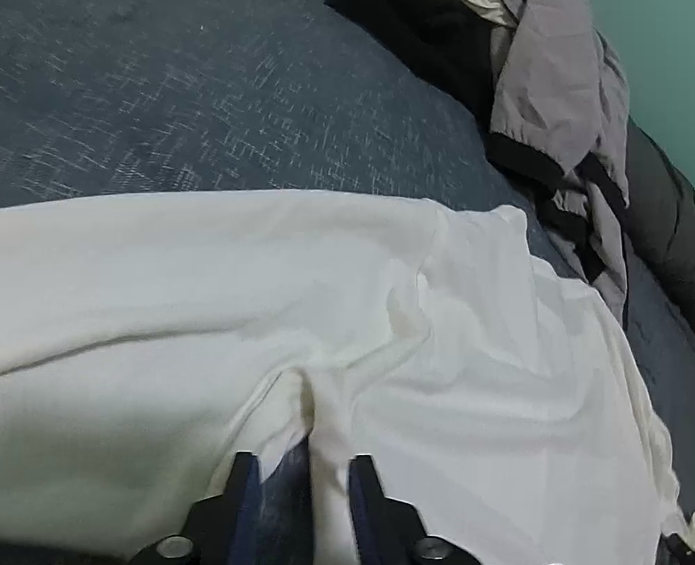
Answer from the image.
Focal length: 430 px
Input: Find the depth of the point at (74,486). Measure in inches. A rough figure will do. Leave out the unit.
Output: 4
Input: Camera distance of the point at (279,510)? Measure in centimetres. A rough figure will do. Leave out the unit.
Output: 13
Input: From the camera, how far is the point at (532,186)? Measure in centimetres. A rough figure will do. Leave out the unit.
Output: 44
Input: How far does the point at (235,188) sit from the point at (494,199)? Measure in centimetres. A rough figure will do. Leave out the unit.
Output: 27
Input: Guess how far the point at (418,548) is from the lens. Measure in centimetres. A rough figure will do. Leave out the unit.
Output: 7
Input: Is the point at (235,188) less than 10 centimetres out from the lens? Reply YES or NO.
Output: NO
